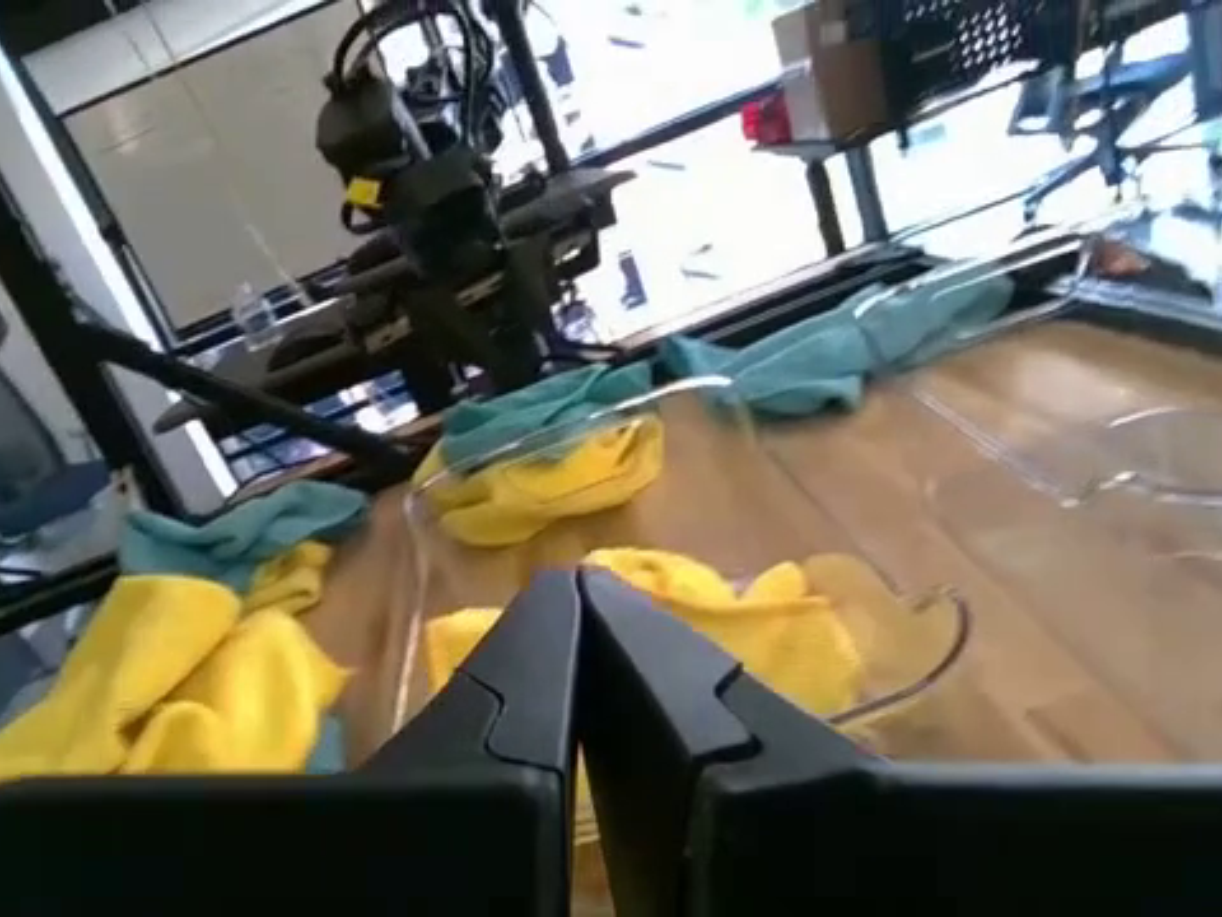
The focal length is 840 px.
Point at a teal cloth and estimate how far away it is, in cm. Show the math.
Location: (311, 510)
Endpoints: (121, 566), (366, 519)
Apparent size = √((366 - 121)² + (566 - 519)²) = 249 px
Actual size ≈ 19.4 cm
Depth = focal length · actual size / apparent size = 840 · 19.4 / 249 = 65.4 cm
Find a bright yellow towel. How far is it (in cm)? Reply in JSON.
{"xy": [197, 689], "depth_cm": 37.6}
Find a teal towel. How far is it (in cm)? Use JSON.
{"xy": [484, 424], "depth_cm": 60.1}
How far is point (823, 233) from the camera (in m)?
2.890
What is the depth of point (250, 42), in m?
2.675
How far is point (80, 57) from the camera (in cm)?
274.3
